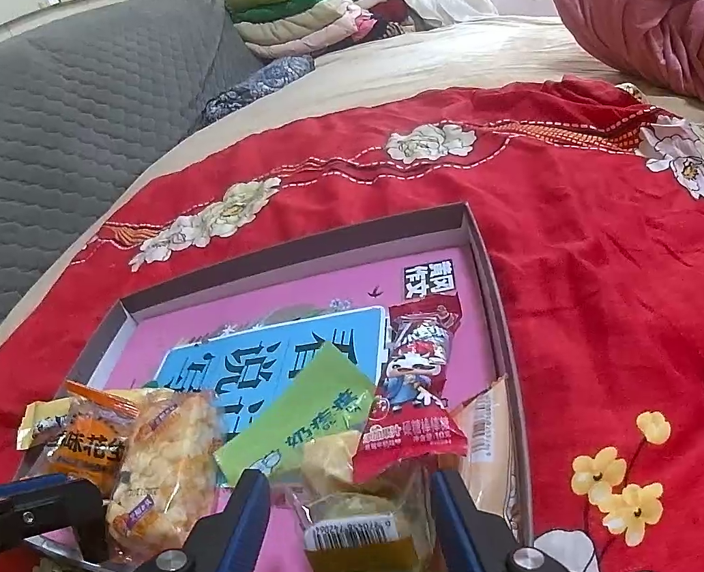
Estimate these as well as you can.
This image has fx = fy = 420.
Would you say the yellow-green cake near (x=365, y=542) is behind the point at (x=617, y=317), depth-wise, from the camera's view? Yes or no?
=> no
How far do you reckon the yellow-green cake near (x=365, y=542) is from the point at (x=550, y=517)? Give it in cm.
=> 7.2 cm
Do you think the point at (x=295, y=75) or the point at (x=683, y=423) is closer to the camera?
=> the point at (x=683, y=423)
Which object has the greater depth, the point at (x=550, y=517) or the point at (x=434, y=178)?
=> the point at (x=434, y=178)
